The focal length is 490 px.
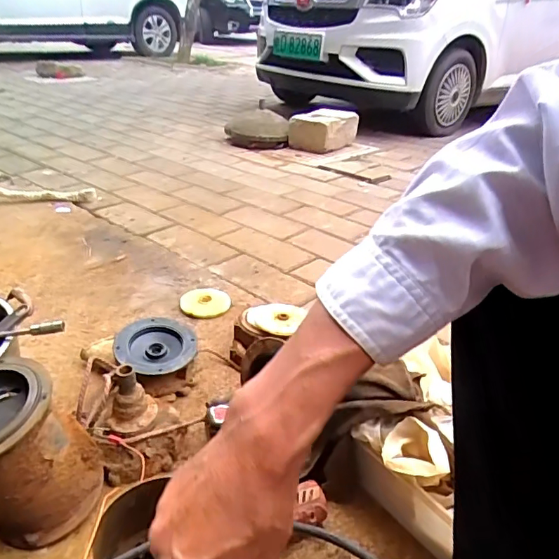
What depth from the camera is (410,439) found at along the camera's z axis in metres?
0.641

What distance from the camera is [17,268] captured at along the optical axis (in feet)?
4.477

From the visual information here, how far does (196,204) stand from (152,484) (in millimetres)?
1617

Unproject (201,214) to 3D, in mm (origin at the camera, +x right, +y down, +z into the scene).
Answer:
(-305, -255, 1909)

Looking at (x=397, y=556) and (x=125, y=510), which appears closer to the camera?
(x=125, y=510)

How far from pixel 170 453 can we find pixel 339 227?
3.863 feet

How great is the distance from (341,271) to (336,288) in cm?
1.5

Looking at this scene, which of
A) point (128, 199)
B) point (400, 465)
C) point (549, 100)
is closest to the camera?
point (549, 100)

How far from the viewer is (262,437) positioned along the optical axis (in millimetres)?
270

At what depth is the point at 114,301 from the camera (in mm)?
1191

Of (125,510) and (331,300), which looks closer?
(331,300)

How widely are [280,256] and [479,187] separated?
1229 millimetres

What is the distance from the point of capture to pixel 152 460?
0.733 metres

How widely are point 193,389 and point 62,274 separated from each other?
2.103ft

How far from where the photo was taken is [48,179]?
228.1 centimetres

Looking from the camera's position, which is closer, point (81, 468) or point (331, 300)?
point (331, 300)

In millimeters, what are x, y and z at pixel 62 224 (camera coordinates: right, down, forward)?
(-770, -196, 1725)

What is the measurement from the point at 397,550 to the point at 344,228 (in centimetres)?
122.3

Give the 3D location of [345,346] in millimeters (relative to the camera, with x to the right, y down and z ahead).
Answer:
(37, 38, 274)

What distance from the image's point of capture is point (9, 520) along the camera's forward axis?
2.027ft

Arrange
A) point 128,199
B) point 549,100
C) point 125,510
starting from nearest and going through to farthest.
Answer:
point 549,100, point 125,510, point 128,199

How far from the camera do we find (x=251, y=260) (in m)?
1.472

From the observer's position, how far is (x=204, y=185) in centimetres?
239.7
